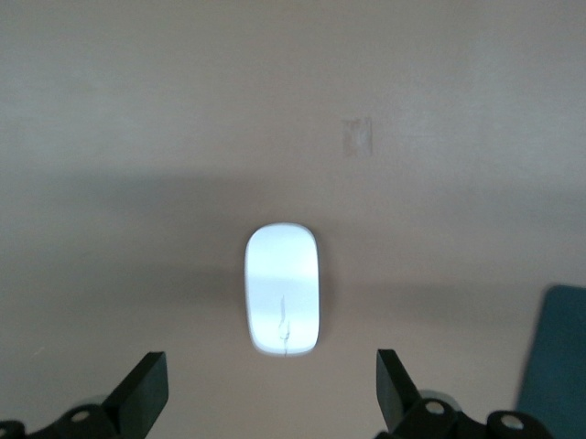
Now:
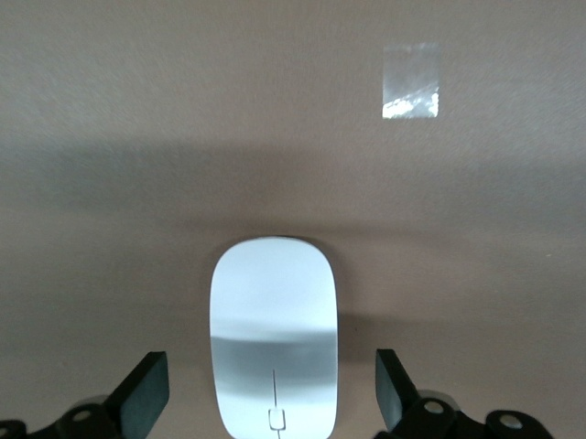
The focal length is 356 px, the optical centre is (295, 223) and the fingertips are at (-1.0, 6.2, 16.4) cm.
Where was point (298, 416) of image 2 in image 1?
[296, 330]
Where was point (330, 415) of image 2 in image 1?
[315, 331]
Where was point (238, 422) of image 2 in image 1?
[261, 333]
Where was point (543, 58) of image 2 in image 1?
[429, 125]
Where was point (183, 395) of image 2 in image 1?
[225, 320]
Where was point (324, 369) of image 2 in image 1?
[311, 303]
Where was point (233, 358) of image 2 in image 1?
[259, 293]
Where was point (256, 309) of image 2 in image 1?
[272, 265]
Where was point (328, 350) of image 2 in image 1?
[313, 289]
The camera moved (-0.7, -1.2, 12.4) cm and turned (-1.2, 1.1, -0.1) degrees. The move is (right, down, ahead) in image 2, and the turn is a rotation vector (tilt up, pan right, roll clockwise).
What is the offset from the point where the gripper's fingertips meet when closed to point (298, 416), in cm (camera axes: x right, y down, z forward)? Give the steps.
Match in image 1: (296, 330)
Lens distortion: small
Corrected for the turn = (296, 330) rotated by (1.2, -1.1, 0.1) degrees = (289, 322)
Disparity in y = 322 - 416 = -94 px
Pixels from centre = 322 - 223 = 99 px
Depth = (focal length · move down - pixels from centre · move ahead) / disparity = (356 · (-1.2) - 99 · 12.4) / (-94) = (-427.2 - 1227.6) / (-94) = -1654.8 / (-94) = 17.6 cm
Right of the camera = (x - centre x) · depth / focal length = (298 - 295) · 17.6 / 356 = 0.1 cm
Down from the camera = (y - centre y) · depth / focal length = (416 - 223) · 17.6 / 356 = 9.5 cm
From the fingertips = (right, down, depth) - fingertips = (0.1, 9.5, 17.6) - (-1.0, 6.2, 16.4) = (1.1, 3.3, 1.2) cm
Between the fingers? no
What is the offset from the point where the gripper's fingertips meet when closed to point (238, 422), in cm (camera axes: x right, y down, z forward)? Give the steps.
Match in image 1: (261, 333)
Lens distortion: small
Corrected for the turn = (261, 333) rotated by (1.2, -1.1, 0.1) degrees = (254, 325)
Disparity in y = 325 - 422 = -97 px
Pixels from centre = 325 - 223 = 102 px
Depth = (focal length · move down - pixels from centre · move ahead) / disparity = (356 · (-1.2) - 102 · 12.4) / (-97) = (-427.2 - 1264.8) / (-97) = -1692 / (-97) = 17.4 cm
Right of the camera ≈ -2.8 cm
Down from the camera ≈ 9.9 cm
From the fingertips = (right, down, depth) - fingertips = (-2.8, 9.9, 17.4) - (-1.0, 6.2, 16.4) = (-1.8, 3.7, 1.0) cm
Between the fingers? no
